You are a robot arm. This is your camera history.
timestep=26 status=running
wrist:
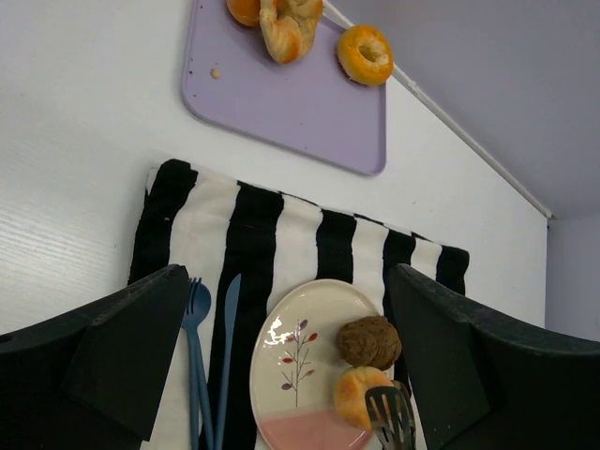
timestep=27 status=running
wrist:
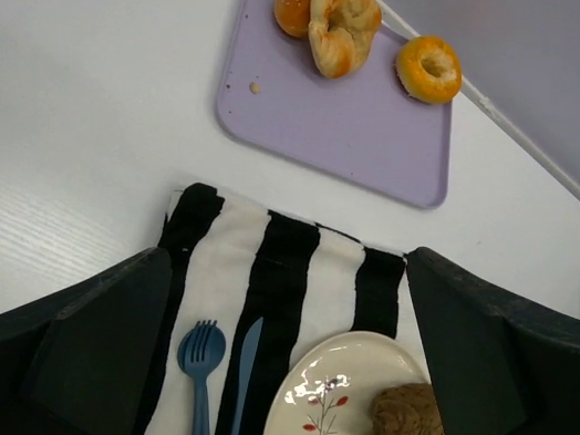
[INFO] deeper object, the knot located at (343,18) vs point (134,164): The knot located at (343,18).
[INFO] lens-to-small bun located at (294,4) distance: 44 cm.
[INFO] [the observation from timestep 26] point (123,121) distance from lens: 35 cm.
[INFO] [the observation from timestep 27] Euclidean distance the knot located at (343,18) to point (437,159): 22 cm.
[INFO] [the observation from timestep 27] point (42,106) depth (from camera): 35 cm.
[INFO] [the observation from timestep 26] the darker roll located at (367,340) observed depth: 39 cm.
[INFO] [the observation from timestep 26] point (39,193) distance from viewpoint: 30 cm.
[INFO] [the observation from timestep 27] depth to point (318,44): 44 cm.
